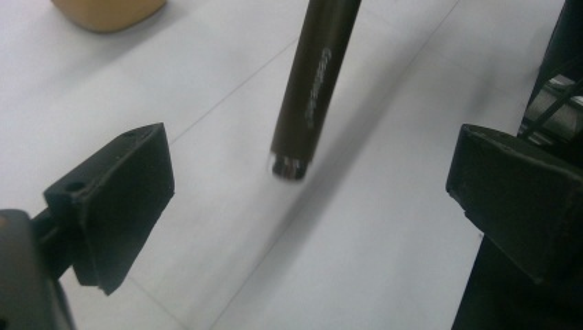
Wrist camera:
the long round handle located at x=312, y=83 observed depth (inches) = 5
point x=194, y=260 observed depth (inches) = 6
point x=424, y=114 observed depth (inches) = 10
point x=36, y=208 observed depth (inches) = 6
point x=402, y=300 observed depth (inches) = 7
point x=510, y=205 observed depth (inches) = 3
